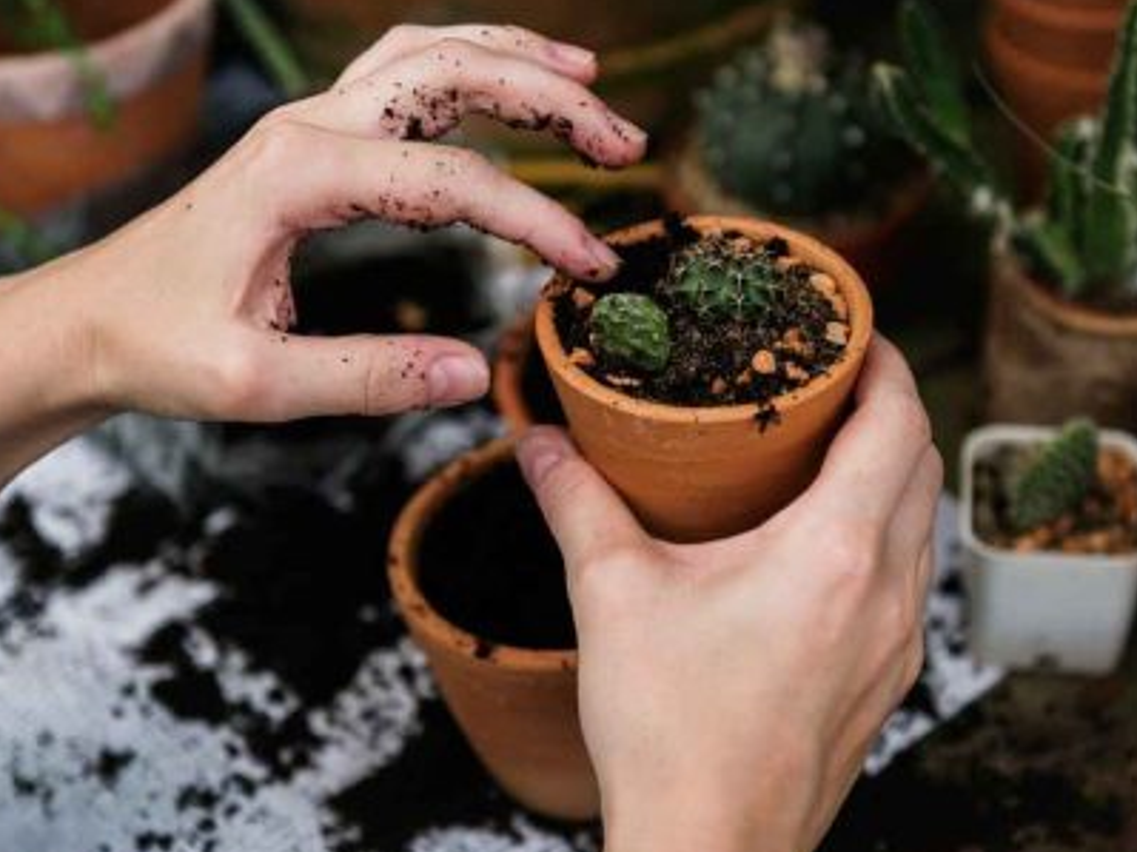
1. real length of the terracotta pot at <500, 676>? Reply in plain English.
9.9 cm or so.
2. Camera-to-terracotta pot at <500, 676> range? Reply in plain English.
The depth is 71.8 cm.
